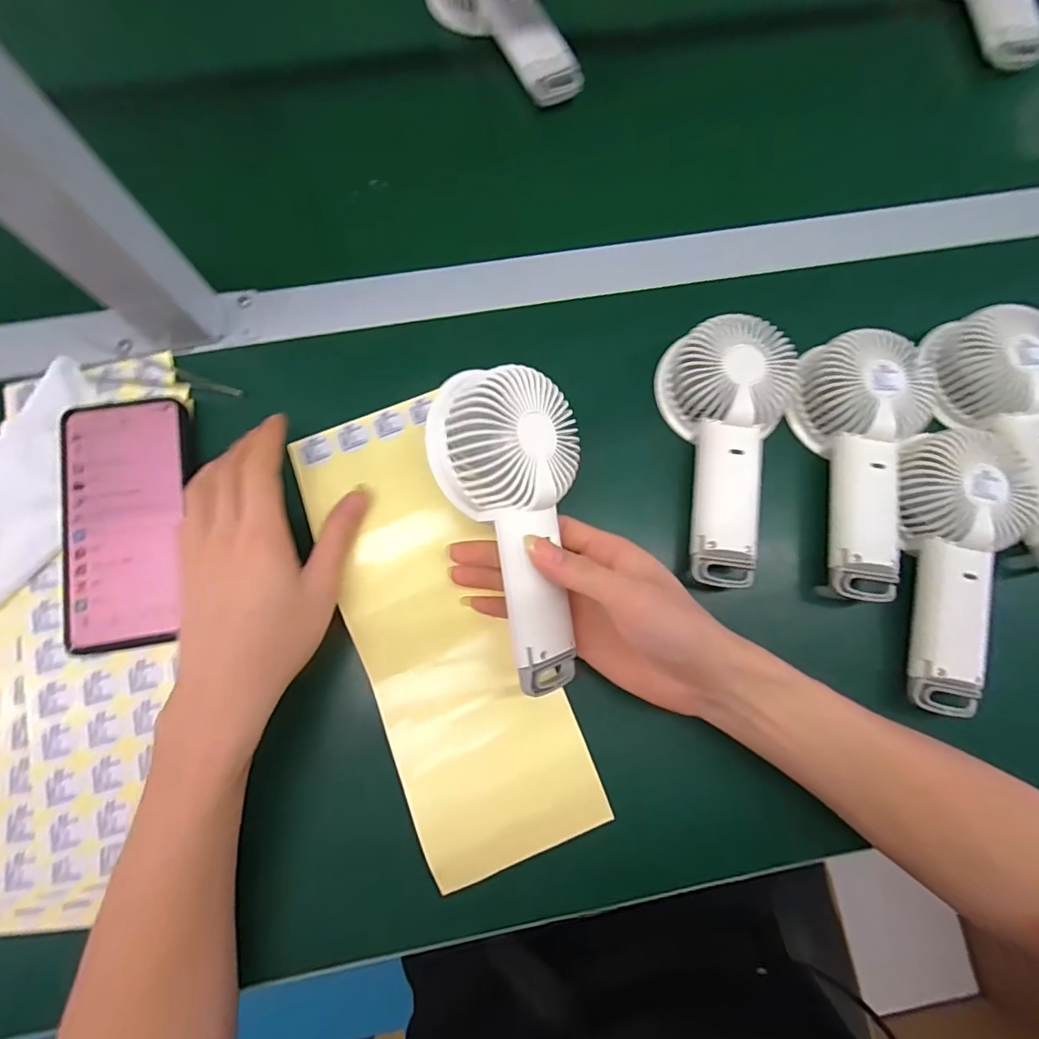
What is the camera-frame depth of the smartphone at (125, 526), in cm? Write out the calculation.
Edge pixels: (124, 402), (124, 649)
Real size across the view ≈ 15.8 cm
Size in pixels = 649 - 402 = 247 px
Focal length ≈ 510 px
Depth = focal length * real size / size in pixels = 510 * 15.8 / 247 = 32.6 cm
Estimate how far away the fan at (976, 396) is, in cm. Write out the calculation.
Edge pixels: (1037, 308), (1037, 486)
Real size across the view ≈ 11.9 cm
Size in pixels = 486 - 308 = 178 px
Depth = focal length * real size / size in pixels = 510 * 11.9 / 178 = 34.1 cm
